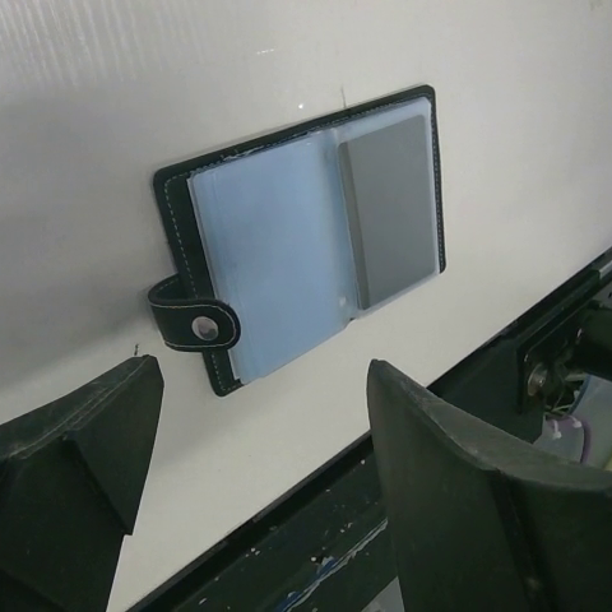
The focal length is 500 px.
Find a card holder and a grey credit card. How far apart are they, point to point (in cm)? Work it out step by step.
Card holder: at (304, 226), depth ≈ 21.7 cm
Grey credit card: at (386, 165), depth ≈ 23.8 cm
Offset across the image ≈ 5.2 cm
Depth offset = 23.8 - 21.7 = 2.1 cm
Distance = √(offset across the image² + depth offset²) = √(5.2² + 2.1²) = 5.6 cm
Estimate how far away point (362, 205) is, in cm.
23.6
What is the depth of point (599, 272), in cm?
46.0
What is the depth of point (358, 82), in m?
0.225
